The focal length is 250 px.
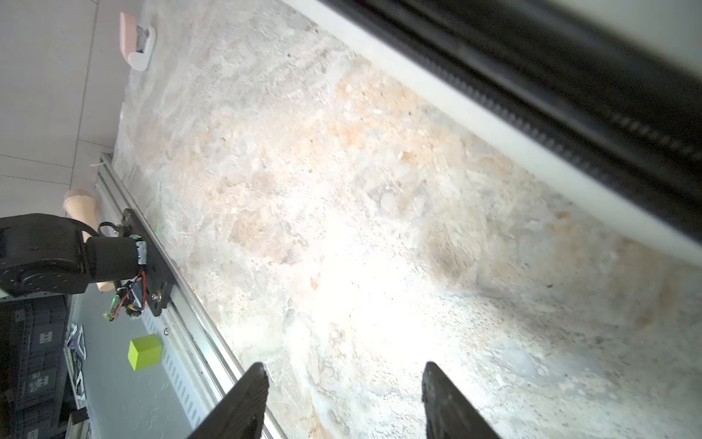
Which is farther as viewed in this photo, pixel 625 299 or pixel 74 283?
pixel 74 283

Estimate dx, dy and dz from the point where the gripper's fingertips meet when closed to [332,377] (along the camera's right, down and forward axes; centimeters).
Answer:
(-0.4, 6.3, 11.5)

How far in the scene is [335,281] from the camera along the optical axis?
20.9cm

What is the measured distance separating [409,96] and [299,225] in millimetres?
134

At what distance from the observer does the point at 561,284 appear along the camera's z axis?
13.0cm

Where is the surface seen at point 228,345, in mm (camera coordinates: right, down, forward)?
(-129, 120, 288)

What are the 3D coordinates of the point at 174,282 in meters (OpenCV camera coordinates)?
(-0.239, 0.065, 0.359)

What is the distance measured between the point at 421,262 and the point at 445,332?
4.5 centimetres

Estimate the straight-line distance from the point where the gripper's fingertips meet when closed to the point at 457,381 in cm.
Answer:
10.6

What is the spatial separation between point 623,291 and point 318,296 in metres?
0.187

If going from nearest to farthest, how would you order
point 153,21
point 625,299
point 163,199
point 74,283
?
1. point 625,299
2. point 74,283
3. point 163,199
4. point 153,21

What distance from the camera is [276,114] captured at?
25.2cm

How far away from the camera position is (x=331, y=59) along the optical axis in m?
0.215

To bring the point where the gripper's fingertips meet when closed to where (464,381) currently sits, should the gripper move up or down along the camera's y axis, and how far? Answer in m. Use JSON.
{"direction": "down", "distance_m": 0.036}

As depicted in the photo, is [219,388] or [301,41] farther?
[219,388]

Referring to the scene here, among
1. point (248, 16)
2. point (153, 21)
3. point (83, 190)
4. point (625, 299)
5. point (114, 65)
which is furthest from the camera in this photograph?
point (83, 190)

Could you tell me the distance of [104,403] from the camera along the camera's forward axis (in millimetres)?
526

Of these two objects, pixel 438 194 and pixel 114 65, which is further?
pixel 114 65

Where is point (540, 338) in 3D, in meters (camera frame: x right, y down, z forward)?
(0.111, 0.053, 0.135)

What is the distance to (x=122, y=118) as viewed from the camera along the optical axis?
496 millimetres

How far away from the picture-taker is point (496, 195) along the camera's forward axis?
0.483 ft

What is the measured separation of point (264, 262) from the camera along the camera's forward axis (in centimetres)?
25.8

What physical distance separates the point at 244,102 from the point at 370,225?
0.688 ft

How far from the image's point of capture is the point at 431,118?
0.168m

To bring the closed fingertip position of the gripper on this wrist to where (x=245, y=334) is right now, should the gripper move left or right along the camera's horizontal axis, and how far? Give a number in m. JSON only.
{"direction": "left", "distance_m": 0.101}

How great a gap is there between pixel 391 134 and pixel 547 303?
139mm

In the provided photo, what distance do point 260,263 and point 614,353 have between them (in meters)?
0.261
